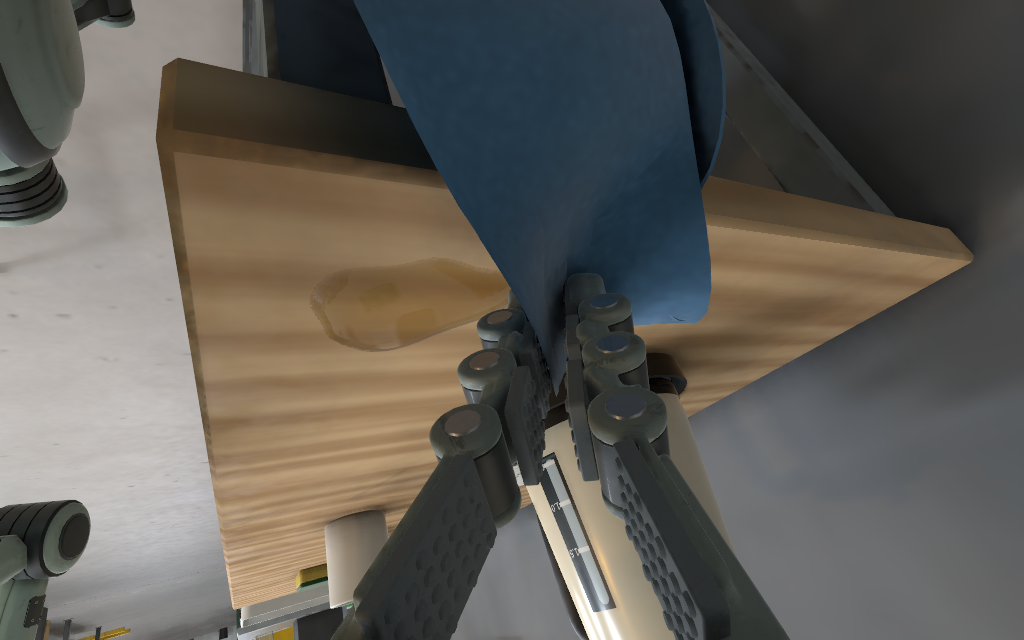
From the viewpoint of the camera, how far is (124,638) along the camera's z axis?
8.83 metres

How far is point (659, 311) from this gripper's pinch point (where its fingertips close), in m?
0.04

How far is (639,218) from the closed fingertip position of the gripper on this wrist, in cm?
4.5

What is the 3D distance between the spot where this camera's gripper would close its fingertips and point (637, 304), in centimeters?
3.6

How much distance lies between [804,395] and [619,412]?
0.60 meters

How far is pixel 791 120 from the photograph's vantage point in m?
0.50

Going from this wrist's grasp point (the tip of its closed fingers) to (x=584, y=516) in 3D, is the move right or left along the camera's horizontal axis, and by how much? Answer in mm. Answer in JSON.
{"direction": "right", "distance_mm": 38}

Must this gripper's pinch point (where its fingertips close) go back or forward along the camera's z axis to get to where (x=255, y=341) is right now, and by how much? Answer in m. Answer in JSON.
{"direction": "forward", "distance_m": 0.061}

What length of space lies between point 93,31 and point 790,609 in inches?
55.38

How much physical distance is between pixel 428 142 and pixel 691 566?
98 mm

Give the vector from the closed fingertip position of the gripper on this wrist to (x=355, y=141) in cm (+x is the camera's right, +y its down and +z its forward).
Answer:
(-6.6, -6.1, 0.2)

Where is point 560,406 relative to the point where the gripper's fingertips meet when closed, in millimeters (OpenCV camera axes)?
(23, 64, 217)

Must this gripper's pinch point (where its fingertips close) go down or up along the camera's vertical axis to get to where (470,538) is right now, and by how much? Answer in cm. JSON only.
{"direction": "down", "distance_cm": 3.7}

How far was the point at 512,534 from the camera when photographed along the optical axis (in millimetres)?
1196

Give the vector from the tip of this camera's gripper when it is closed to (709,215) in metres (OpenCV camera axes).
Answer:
(0.084, -0.056, 0.086)

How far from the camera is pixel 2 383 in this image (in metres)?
1.54

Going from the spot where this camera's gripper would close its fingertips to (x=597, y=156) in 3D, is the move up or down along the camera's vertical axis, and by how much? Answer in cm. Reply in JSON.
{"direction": "up", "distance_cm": 5.1}

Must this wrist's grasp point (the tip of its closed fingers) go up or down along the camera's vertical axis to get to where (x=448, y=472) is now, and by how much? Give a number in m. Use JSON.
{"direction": "down", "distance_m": 0.024}

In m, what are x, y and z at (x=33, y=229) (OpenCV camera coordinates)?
(-1.128, -0.213, 1.101)

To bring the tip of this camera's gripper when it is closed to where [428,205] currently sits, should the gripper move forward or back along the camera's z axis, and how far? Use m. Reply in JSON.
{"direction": "forward", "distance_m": 0.019}
